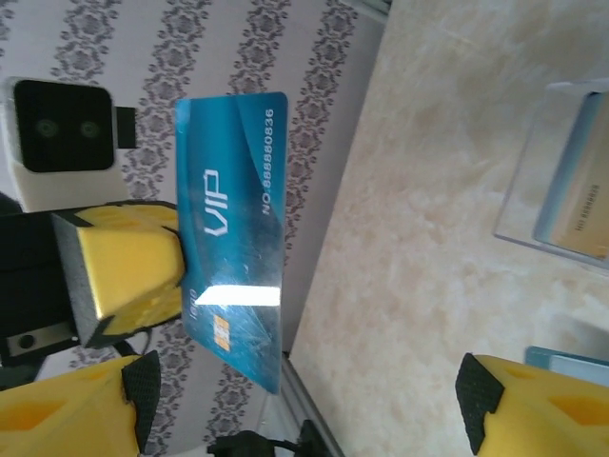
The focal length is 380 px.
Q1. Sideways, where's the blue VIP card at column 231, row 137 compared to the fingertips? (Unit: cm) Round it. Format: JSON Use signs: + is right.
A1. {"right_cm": -2}

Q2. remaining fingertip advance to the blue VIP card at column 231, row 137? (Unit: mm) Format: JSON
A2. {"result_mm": 38}

